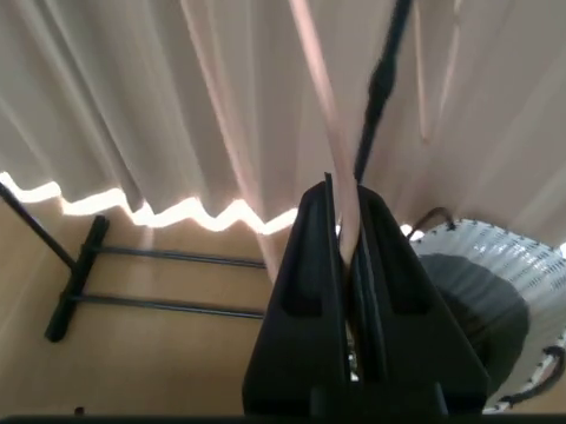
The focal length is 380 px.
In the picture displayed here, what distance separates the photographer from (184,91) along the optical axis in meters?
0.876

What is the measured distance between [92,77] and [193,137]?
0.254m

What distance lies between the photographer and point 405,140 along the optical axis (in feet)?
3.068

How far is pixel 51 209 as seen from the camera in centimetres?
134.9

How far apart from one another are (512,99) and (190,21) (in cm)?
69.0

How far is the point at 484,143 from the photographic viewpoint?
2.975 ft

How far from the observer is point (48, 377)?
1.070 m

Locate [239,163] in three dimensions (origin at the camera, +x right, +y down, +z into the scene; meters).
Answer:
(-0.117, -0.136, 1.076)

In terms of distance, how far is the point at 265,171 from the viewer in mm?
1084

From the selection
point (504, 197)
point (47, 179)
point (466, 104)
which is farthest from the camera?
point (47, 179)

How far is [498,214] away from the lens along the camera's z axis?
1125mm

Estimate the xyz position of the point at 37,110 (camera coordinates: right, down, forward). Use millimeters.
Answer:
(-626, -261, 1017)

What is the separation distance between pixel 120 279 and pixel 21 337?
0.294 meters

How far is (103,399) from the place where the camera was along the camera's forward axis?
40.95 inches

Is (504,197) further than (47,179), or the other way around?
(47,179)

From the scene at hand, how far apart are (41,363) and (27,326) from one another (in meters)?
0.124

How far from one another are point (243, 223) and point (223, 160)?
280mm

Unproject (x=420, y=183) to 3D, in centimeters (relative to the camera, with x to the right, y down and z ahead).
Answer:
(39.8, -8.3, 107.0)

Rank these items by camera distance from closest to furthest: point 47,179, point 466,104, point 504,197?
1. point 466,104
2. point 504,197
3. point 47,179

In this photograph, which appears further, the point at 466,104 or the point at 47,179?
the point at 47,179

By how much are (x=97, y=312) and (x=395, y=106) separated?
3.345 feet

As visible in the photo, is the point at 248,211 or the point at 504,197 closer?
the point at 504,197

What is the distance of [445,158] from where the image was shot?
3.206 feet
